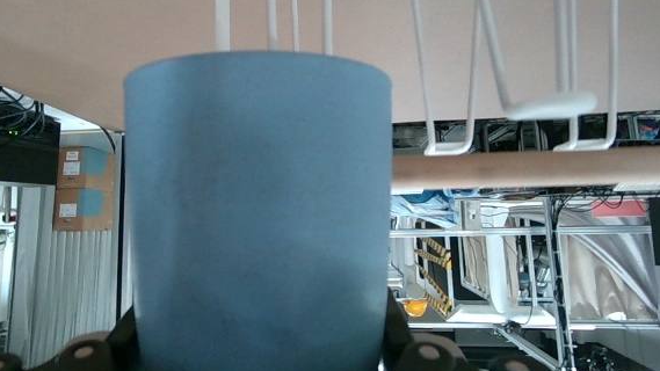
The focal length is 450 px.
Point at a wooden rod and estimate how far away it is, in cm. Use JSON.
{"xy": [526, 169], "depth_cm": 17.0}
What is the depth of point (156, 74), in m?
0.10
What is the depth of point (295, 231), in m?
0.10
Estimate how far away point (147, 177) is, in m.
0.11
